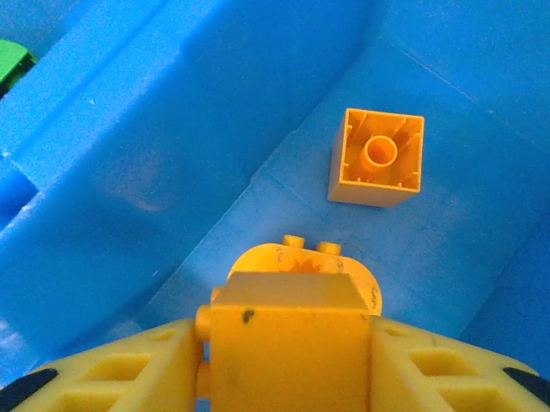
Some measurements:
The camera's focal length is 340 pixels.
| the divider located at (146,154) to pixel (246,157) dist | 6.3 centimeters |
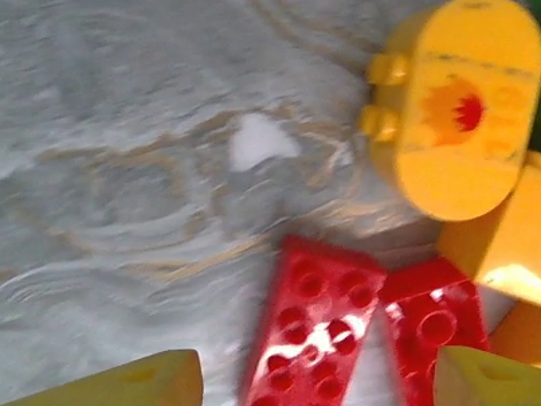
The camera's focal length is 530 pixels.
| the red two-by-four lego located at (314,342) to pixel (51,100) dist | 10.9 centimeters |
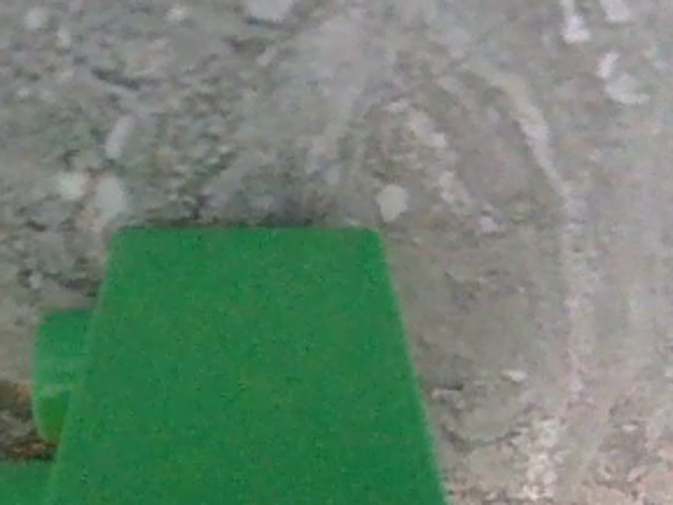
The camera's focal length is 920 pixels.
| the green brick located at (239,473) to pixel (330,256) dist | 2.1 centimeters |
